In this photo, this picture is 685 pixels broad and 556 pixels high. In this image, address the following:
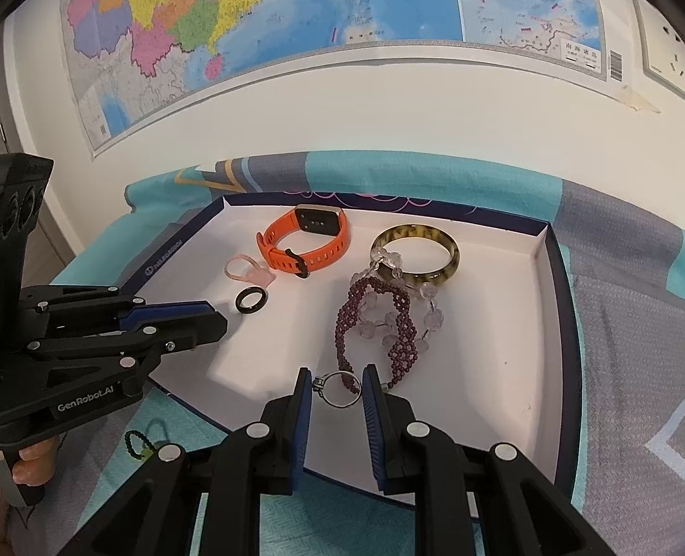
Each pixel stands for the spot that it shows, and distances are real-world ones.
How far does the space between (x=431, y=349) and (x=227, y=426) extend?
114 mm

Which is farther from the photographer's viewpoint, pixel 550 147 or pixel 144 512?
pixel 550 147

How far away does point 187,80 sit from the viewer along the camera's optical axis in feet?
0.919

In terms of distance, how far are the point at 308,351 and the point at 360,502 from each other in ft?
0.279

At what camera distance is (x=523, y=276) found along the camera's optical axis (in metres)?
0.171

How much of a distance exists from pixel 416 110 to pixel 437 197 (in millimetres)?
85

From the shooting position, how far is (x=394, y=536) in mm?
80

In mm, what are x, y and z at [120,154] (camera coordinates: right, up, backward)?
(-449, 268, -428)

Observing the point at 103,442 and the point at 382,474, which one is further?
the point at 103,442

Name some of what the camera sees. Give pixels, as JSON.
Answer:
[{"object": "silver ring", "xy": [340, 389]}]

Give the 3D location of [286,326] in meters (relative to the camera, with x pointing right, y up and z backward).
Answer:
(-0.034, -0.029, -0.170)

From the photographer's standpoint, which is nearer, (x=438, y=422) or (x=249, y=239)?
(x=438, y=422)

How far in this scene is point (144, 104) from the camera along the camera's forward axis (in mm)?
327

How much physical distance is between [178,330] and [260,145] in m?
0.265

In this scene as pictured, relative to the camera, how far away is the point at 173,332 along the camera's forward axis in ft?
0.418

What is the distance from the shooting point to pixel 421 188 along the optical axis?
25.4cm

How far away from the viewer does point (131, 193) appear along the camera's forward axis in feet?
1.446

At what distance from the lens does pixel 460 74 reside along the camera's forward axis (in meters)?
0.190
